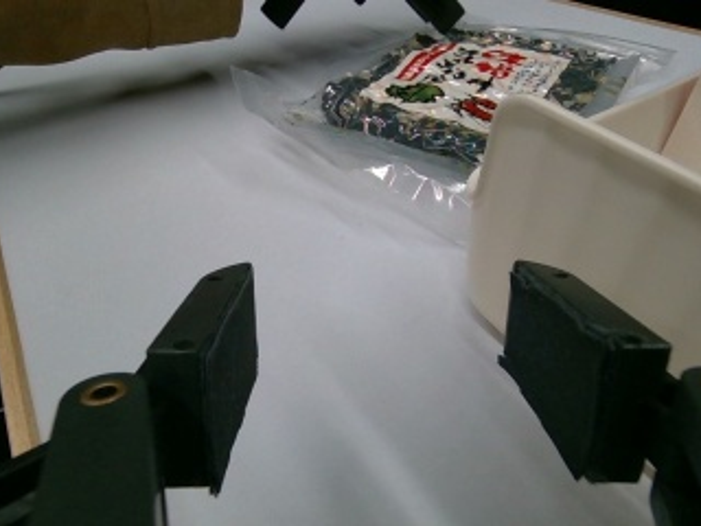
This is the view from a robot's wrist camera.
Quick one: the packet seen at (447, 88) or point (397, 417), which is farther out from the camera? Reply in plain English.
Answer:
When point (397, 417) and the packet seen at (447, 88) are compared by camera distance, the farther is the packet seen at (447, 88).
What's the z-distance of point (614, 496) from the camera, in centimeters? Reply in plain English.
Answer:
The distance between the lens and point (614, 496) is 13.4 cm.
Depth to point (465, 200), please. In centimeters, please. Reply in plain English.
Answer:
Point (465, 200) lies at roughly 21.5 cm from the camera.
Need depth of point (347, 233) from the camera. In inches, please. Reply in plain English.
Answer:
Point (347, 233) sits 9.0 in from the camera.
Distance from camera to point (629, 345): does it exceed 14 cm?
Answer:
No
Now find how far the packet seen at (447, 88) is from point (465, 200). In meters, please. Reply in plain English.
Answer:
Measured point to point, point (465, 200) and the packet seen at (447, 88) are 0.118 m apart.
